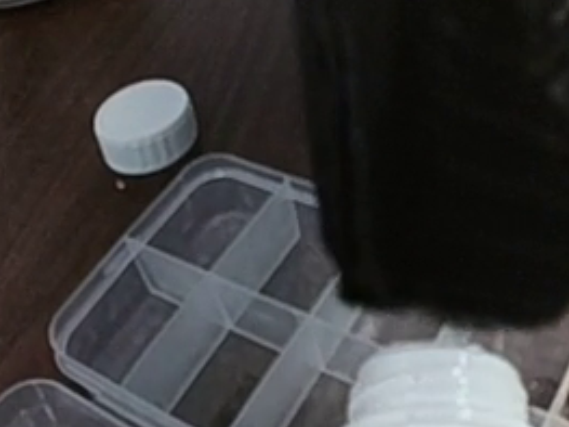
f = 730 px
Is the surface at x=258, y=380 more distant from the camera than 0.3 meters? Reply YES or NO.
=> NO
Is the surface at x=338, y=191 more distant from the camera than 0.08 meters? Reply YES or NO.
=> NO
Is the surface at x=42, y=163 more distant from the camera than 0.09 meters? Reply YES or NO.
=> YES
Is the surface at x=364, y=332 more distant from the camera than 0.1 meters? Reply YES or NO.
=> YES
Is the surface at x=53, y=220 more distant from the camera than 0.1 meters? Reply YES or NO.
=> YES
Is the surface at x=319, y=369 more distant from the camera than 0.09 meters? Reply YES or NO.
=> YES
